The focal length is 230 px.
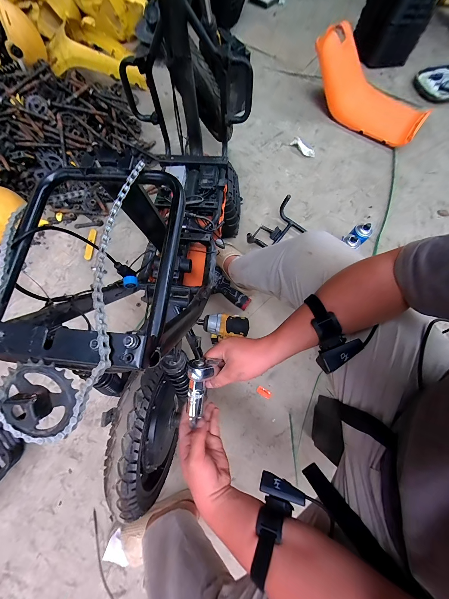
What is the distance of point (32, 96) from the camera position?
87.9 cm

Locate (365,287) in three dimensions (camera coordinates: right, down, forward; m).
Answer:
(0.203, -0.018, 0.324)

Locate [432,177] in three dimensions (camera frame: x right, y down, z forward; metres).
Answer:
(0.971, -0.567, 1.050)

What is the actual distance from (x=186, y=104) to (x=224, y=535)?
0.927m

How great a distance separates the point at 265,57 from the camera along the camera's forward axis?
3.626 ft

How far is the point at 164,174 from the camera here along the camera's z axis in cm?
31.7

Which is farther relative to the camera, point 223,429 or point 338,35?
point 338,35

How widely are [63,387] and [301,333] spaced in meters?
0.313

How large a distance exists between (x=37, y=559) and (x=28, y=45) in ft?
6.032

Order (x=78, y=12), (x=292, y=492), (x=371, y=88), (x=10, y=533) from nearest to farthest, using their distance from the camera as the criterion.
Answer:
(x=292, y=492)
(x=10, y=533)
(x=371, y=88)
(x=78, y=12)

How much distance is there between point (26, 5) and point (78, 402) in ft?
6.750

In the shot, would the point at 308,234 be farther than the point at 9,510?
No

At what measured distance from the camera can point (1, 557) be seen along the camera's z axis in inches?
25.08

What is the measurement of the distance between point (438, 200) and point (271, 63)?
1.020 m

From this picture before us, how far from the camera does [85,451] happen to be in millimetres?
719

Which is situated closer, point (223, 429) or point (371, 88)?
point (223, 429)

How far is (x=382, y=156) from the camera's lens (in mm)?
1046

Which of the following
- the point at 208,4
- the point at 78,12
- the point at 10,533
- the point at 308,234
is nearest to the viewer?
the point at 308,234

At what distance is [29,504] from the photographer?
2.221 ft

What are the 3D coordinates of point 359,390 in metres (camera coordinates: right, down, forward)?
(0.239, 0.161, 0.399)

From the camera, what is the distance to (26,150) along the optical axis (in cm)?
90.2

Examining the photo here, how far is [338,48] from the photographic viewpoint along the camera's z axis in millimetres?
858

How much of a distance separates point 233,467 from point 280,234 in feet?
2.880
